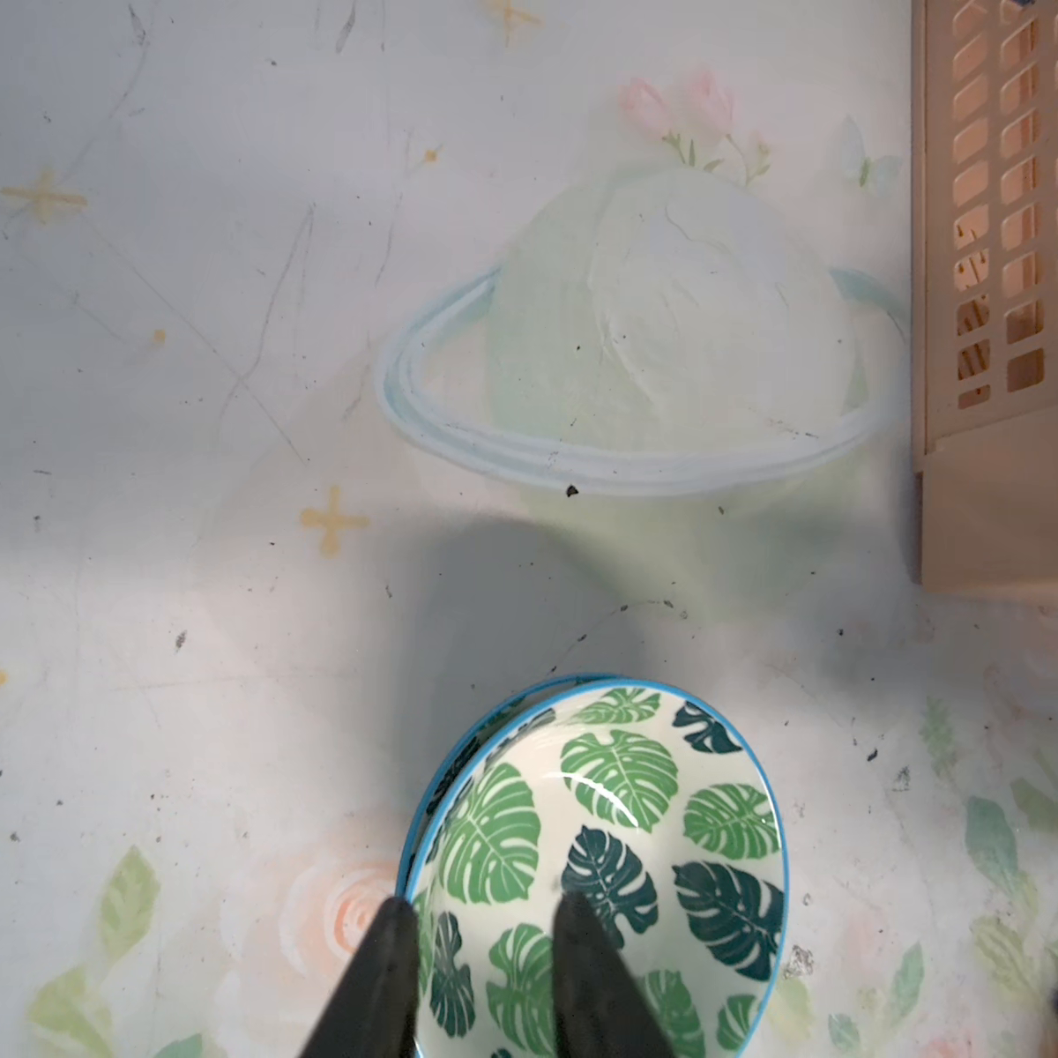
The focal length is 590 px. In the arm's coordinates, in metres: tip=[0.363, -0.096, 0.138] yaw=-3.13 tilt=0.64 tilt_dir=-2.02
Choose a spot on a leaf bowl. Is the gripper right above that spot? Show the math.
Leaf bowl: at (606, 795)
Where the gripper would land: (380, 740)
Error right in the image ≈ 0.078 m
Error up in the image ≈ -0.019 m
Image right, in the arm's axes = (cos(yaw), sin(yaw)) = (cos(-3.13), sin(-3.13)) = (-1.000, -0.012)
Image up, in the arm's axes = (-sin(yaw), cos(yaw)) = (0.012, -1.000)
Move = error right × image right + error up × image up = 0.078 × (-1.000, -0.012) + (-0.019) × (0.012, -1.000) = (-0.078, 0.018) m
New position = tip + move = (0.363, -0.096) + (-0.078, 0.018) = (0.285, -0.078) m
Length of the move = √((-0.078)² + 0.018²) = 0.080 m
Lined up (within 0.02 m)? 0.080 ≥ 0.02, so no
